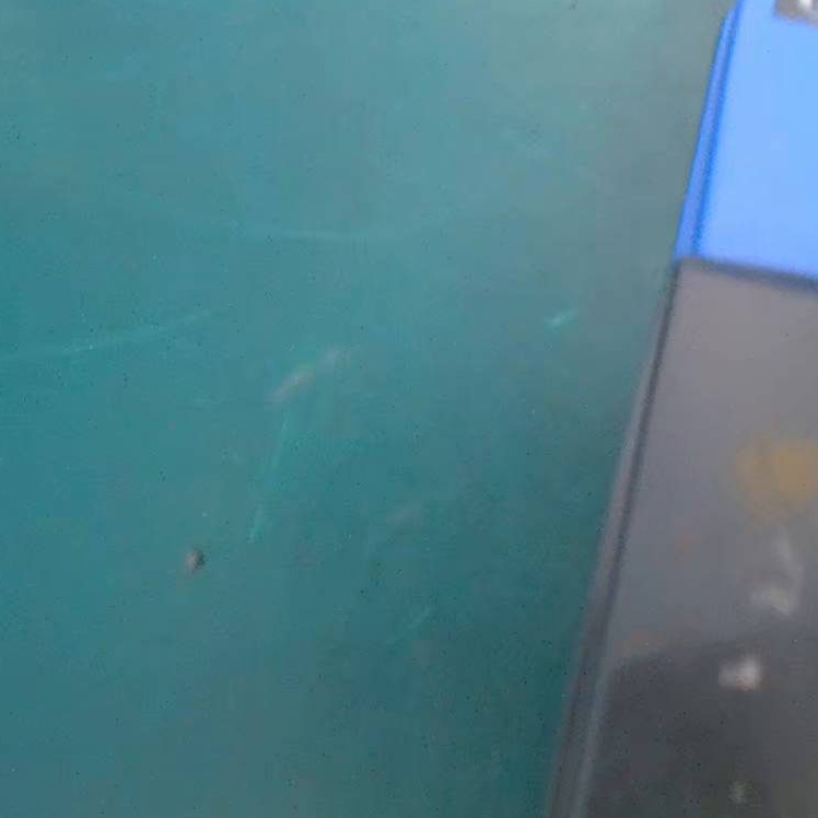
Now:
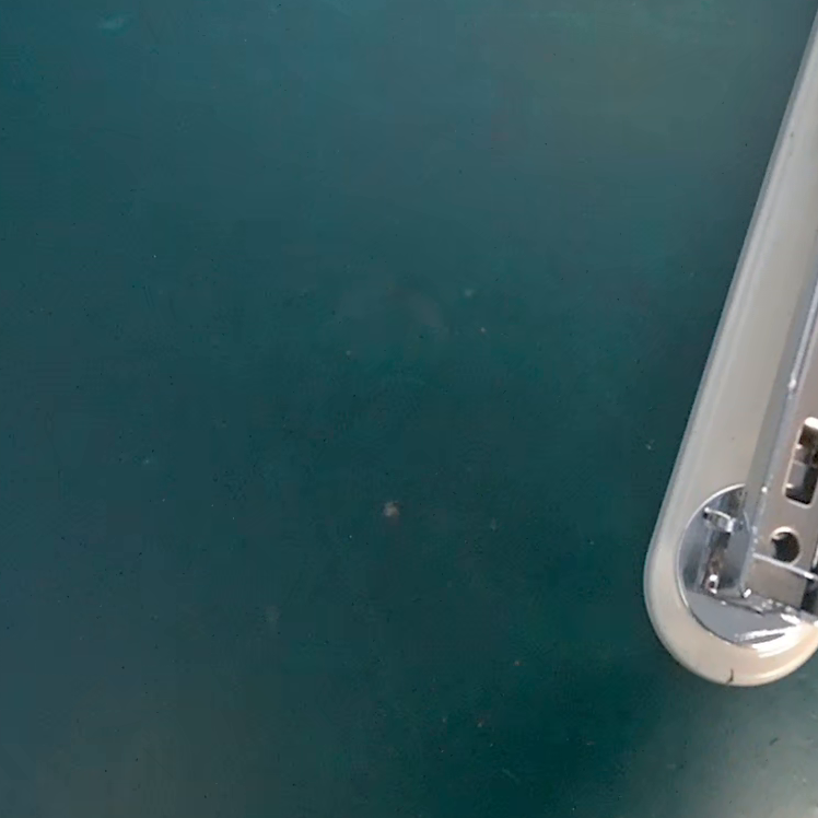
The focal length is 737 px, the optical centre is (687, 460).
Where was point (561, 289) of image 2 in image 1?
out of view
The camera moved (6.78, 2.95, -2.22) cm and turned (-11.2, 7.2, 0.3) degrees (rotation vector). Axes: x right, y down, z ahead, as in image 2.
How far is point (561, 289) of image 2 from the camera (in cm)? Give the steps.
In image 1: out of view, so can't triangulate
Depth: about 14.5 cm
